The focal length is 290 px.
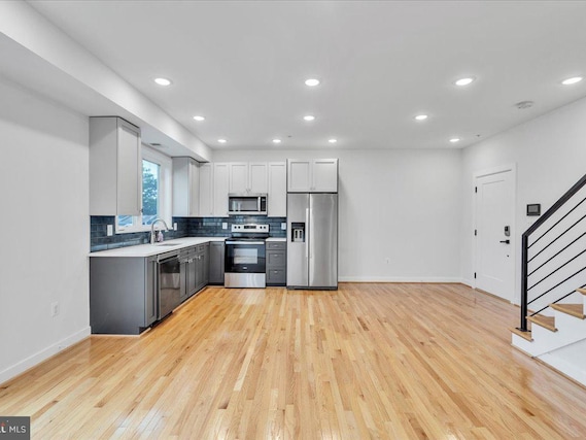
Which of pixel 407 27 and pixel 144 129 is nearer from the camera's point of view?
pixel 407 27

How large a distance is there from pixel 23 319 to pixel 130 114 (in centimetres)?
213

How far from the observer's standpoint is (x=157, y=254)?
338 cm

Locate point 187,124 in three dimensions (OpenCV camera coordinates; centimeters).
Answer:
(-155, -142, 428)

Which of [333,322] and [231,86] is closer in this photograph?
[231,86]

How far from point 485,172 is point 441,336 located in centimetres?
321

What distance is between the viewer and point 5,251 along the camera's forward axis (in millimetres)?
2245

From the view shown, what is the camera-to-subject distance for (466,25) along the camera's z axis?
2090 mm

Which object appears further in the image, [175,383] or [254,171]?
[254,171]

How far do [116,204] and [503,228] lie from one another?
5.44 meters

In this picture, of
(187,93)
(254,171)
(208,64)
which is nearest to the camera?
(208,64)

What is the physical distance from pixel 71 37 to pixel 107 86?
1.56ft

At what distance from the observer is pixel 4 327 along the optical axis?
2.23 metres

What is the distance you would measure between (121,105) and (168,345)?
244cm

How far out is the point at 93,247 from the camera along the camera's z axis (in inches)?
128

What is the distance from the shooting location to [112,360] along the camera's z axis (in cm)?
261

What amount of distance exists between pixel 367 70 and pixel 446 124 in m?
2.19

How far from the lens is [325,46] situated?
2.34 metres

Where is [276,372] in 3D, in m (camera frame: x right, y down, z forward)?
(-0.14, 1.27, 2.42)

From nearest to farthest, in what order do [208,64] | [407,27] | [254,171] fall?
[407,27]
[208,64]
[254,171]

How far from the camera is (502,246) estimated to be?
4.65m

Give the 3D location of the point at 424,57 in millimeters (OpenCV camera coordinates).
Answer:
(1128, -1393, 2507)

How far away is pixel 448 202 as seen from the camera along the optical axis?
5.79m
